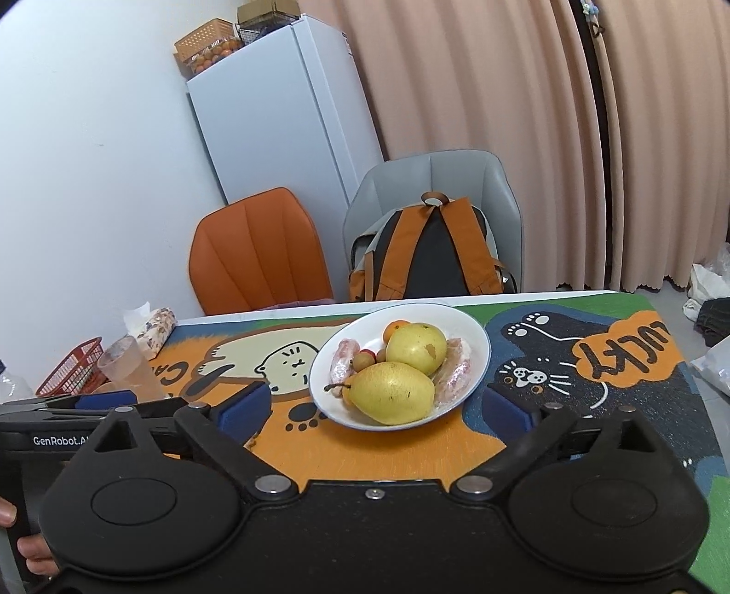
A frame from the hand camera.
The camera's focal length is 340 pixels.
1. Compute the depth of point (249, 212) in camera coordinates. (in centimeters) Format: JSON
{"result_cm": 116}
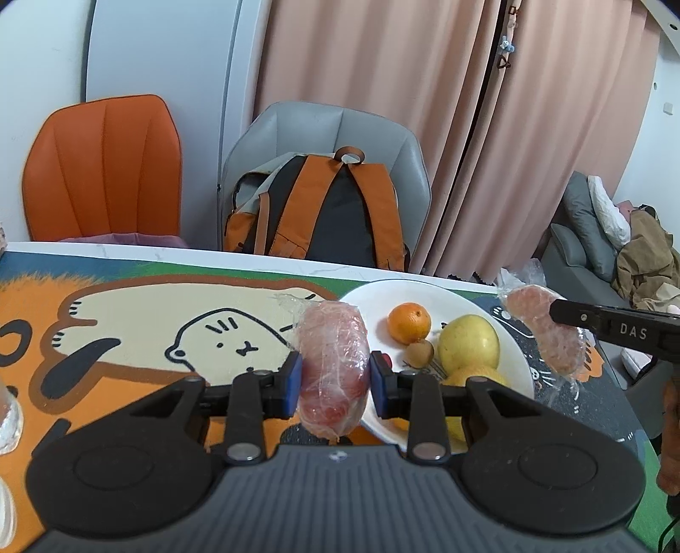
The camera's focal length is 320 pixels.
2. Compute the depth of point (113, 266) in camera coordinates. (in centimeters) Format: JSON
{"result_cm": 32}
